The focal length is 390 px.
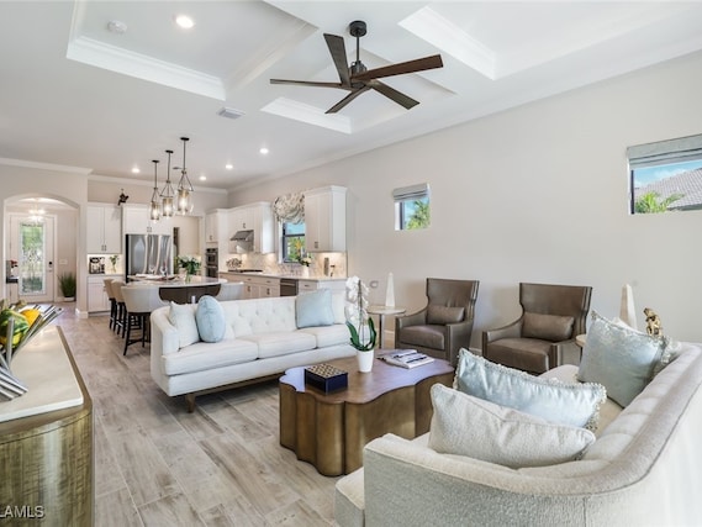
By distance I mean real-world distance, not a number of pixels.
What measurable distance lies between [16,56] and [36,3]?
0.98 metres

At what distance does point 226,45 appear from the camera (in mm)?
3554

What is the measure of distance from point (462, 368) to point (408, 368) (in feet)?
5.39

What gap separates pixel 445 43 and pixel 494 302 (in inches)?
112

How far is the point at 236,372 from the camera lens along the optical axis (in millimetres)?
3544

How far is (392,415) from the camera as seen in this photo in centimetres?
260

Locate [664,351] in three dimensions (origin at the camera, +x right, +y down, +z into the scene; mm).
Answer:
(1586, 443, 1967)

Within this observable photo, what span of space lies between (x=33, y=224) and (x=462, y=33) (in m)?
12.1

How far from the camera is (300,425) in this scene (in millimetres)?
2552

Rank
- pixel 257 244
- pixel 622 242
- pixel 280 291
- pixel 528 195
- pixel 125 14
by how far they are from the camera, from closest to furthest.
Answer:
pixel 125 14
pixel 622 242
pixel 528 195
pixel 280 291
pixel 257 244

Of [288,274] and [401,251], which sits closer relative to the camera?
[401,251]

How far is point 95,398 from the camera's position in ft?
12.0

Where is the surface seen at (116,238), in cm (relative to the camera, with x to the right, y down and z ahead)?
(-527, -56, 884)

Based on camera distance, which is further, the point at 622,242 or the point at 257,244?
the point at 257,244

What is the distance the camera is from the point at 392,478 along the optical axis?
111 cm

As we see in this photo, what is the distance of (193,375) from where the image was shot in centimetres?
332

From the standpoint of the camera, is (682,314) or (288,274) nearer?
(682,314)

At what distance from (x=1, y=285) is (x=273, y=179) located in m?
5.30

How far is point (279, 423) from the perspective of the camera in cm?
299

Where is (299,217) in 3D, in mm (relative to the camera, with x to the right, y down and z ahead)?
(-1022, -901, 7727)

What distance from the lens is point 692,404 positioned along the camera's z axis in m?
1.32

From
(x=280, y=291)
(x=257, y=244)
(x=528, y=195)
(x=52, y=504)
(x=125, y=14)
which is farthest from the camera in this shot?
(x=257, y=244)

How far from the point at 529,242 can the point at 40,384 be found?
4.34 meters
